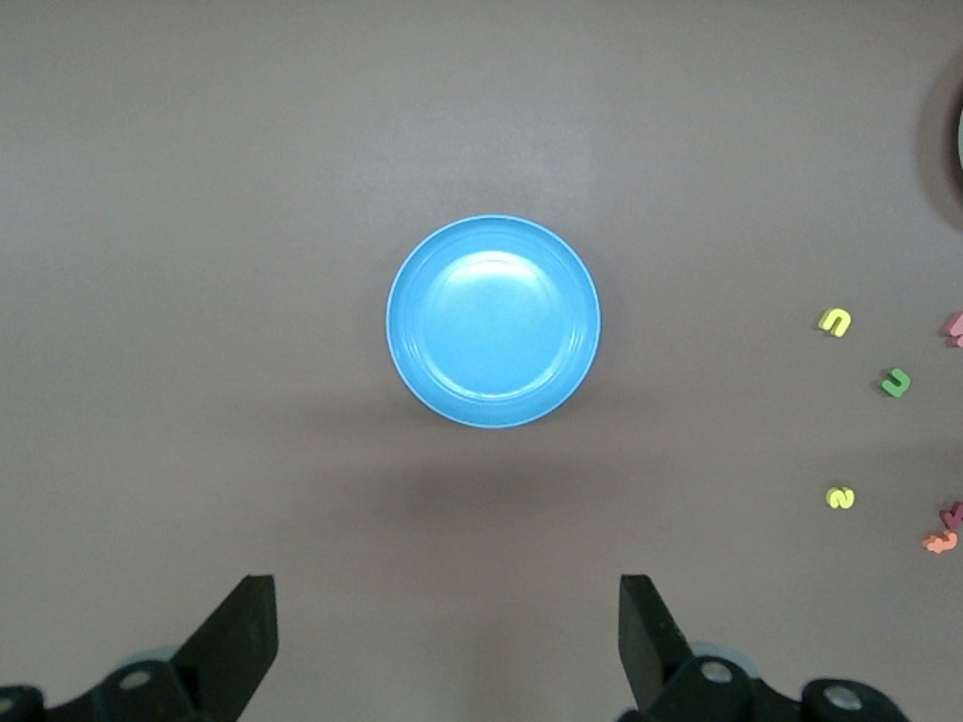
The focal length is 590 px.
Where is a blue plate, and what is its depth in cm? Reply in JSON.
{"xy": [492, 301], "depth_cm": 55.4}
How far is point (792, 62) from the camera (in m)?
0.53
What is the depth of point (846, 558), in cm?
60.7
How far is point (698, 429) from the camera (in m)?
0.58
